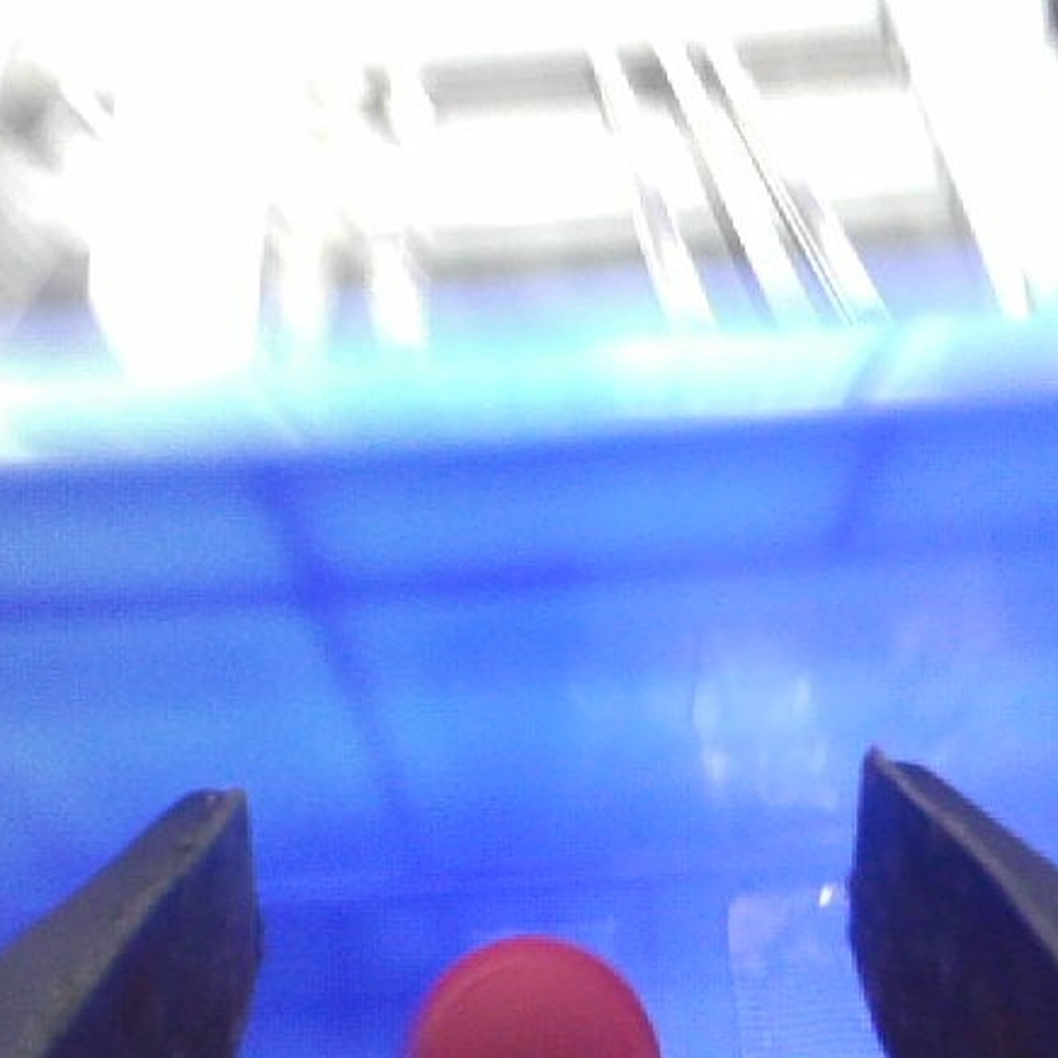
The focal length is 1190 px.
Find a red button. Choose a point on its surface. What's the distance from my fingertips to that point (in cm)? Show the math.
Where the fingertips would meet: at (559, 865), depth ≈ 11.7 cm
Red button: at (532, 1051), depth ≈ 19.3 cm
Ahead = object depth - fingertip depth = 19.3 - 11.7 = 7.6 cm
Right of the fingertips ≈ -0.2 cm
Down from the fingertips ≈ 5.1 cm
Straight-line distance = √(ahead² + right² + down²) = √(7.6² + (-0.2)² + 5.1²) = 9.2 cm
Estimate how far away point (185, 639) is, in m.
0.188
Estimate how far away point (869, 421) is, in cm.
15.7
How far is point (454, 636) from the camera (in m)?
0.191
